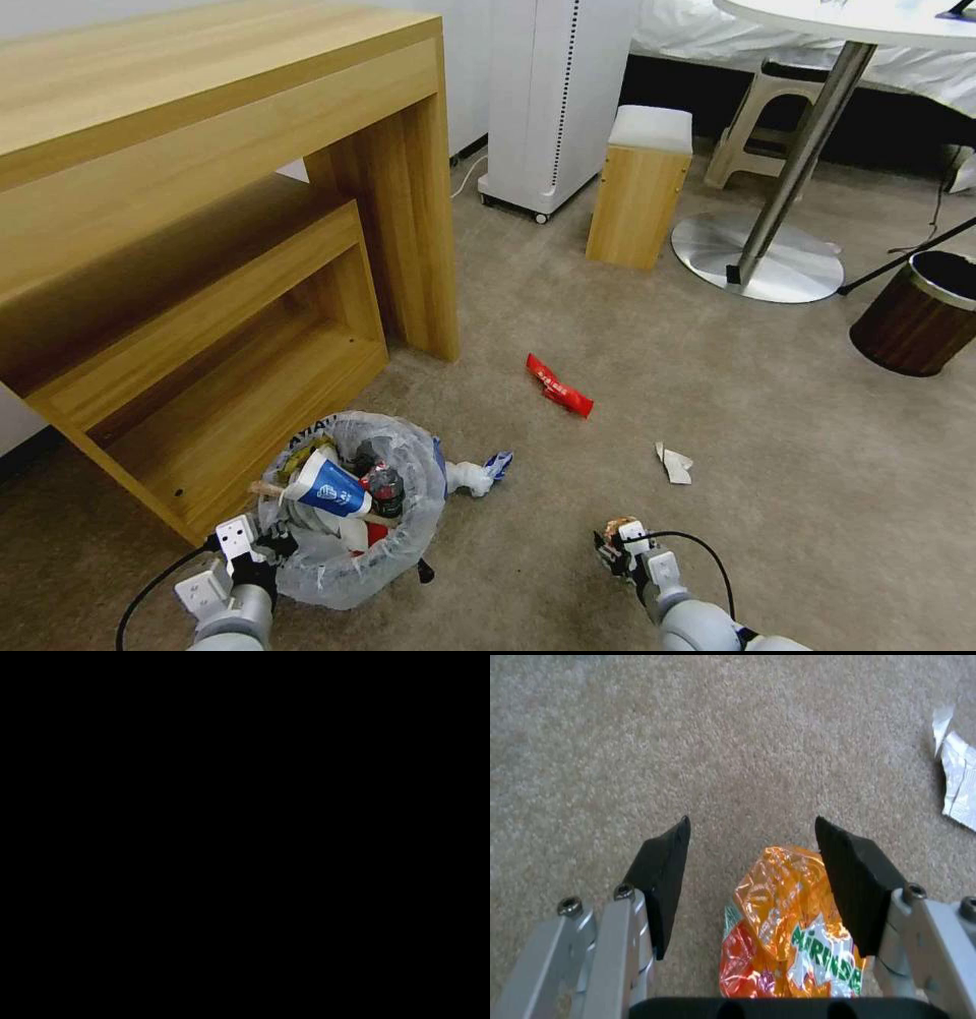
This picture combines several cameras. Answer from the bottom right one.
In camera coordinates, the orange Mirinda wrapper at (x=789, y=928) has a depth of 14.7 cm.
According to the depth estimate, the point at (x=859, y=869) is 9.5 cm from the camera.
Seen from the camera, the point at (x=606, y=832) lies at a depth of 18.0 cm.
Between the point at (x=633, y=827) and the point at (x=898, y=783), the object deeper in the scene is the point at (x=898, y=783).
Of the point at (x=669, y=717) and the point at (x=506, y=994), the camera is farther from the point at (x=669, y=717).
